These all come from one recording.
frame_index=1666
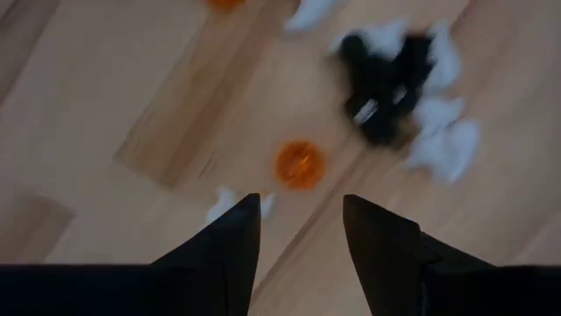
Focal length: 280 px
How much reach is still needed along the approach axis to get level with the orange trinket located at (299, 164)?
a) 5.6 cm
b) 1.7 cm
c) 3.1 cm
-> c
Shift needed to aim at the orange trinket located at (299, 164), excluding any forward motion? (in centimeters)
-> Left: 0.2 cm, up: 0.7 cm
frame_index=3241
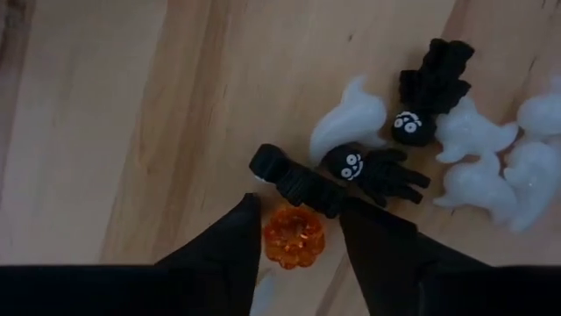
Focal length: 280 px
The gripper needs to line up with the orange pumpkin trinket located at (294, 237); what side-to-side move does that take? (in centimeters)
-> Left: 0.6 cm
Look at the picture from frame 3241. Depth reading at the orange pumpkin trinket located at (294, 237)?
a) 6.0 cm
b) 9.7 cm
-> b
